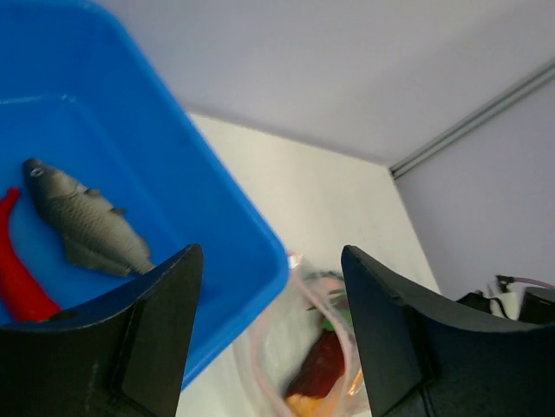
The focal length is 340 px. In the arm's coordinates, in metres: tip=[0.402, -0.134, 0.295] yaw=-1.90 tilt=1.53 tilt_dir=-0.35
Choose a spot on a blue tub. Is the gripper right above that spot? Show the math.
Blue tub: pixel (218, 244)
Going straight down, the gripper lands at: (111, 370)
Error right in the picture ≈ 0.065 m
Error up in the picture ≈ 0.137 m
Picture right, in the arm's axes = (cos(yaw), sin(yaw)) = (cos(-1.90), sin(-1.90)) = (-0.323, -0.946)
Picture up, in the arm's axes = (-sin(yaw), cos(yaw)) = (0.946, -0.323)
Move = error right · picture right + error up · picture up = 0.065 · (-0.323, -0.946) + 0.137 · (0.946, -0.323) = (0.109, -0.106) m
New position = tip + move = (0.402, -0.134) + (0.109, -0.106) = (0.511, -0.240) m
Distance to move = √(0.109² + (-0.106)²) = 0.152 m
Lined up (within 0.02 m)? 0.152 ≥ 0.02, so no
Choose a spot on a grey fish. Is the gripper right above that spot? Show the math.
Grey fish: pixel (88, 228)
Going straight down, the gripper lands at: (111, 370)
Error right in the picture ≈ -0.069 m
Error up in the picture ≈ 0.119 m
Picture right, in the arm's axes = (cos(yaw), sin(yaw)) = (cos(-1.90), sin(-1.90)) = (-0.323, -0.946)
Picture up, in the arm's axes = (-sin(yaw), cos(yaw)) = (0.946, -0.323)
Move = error right · picture right + error up · picture up = -0.069 · (-0.323, -0.946) + 0.119 · (0.946, -0.323) = (0.135, 0.027) m
New position = tip + move = (0.402, -0.134) + (0.135, 0.027) = (0.537, -0.107) m
Distance to move = √(0.135² + 0.027²) = 0.138 m
Lined up (within 0.02 m)? 0.138 ≥ 0.02, so no
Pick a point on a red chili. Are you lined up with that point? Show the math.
Red chili: pixel (17, 274)
Going straight down, the gripper lands at: (111, 370)
Error right in the picture ≈ -0.107 m
Error up in the picture ≈ 0.063 m
Picture right, in the arm's axes = (cos(yaw), sin(yaw)) = (cos(-1.90), sin(-1.90)) = (-0.323, -0.946)
Picture up, in the arm's axes = (-sin(yaw), cos(yaw)) = (0.946, -0.323)
Move = error right · picture right + error up · picture up = -0.107 · (-0.323, -0.946) + 0.063 · (0.946, -0.323) = (0.094, 0.081) m
New position = tip + move = (0.402, -0.134) + (0.094, 0.081) = (0.496, -0.053) m
Distance to move = √(0.094² + 0.081²) = 0.124 m
Lined up (within 0.02 m)? 0.124 ≥ 0.02, so no
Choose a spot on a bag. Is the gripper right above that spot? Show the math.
Bag: pixel (295, 348)
Going straight down, the gripper lands at: (111, 370)
Error right in the picture ≈ 0.231 m
Error up in the picture ≈ 0.061 m
Picture right, in the arm's axes = (cos(yaw), sin(yaw)) = (cos(-1.90), sin(-1.90)) = (-0.323, -0.946)
Picture up, in the arm's axes = (-sin(yaw), cos(yaw)) = (0.946, -0.323)
Move = error right · picture right + error up · picture up = 0.231 · (-0.323, -0.946) + 0.061 · (0.946, -0.323) = (-0.017, -0.238) m
New position = tip + move = (0.402, -0.134) + (-0.017, -0.238) = (0.385, -0.372) m
Distance to move = √((-0.017)² + (-0.238)²) = 0.239 m
Lined up (within 0.02 m)? 0.239 ≥ 0.02, so no
